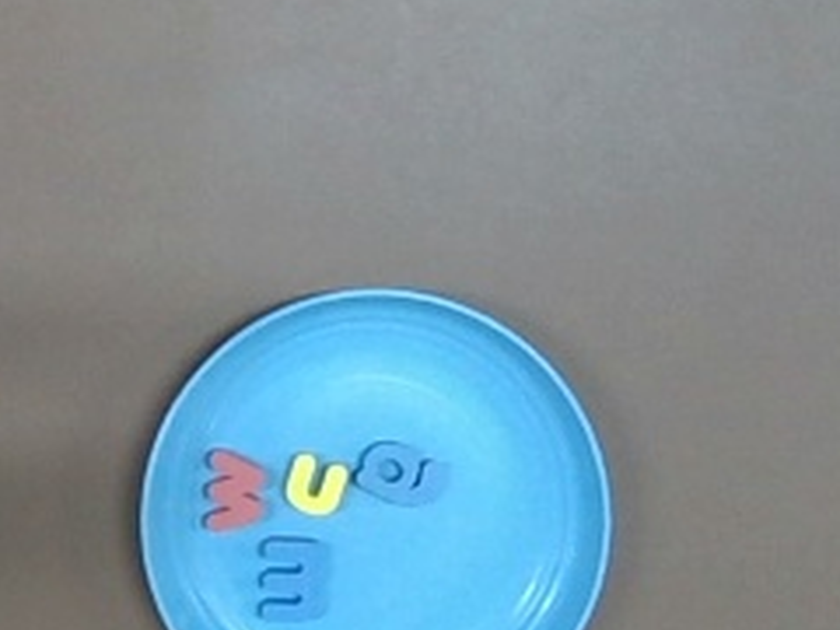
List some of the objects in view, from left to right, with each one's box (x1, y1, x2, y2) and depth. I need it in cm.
1. red letter: [203, 448, 266, 532], 58.8 cm
2. blue letter: [256, 536, 332, 623], 59.1 cm
3. yellow letter: [284, 452, 350, 518], 58.8 cm
4. blue letter: [354, 441, 448, 508], 58.8 cm

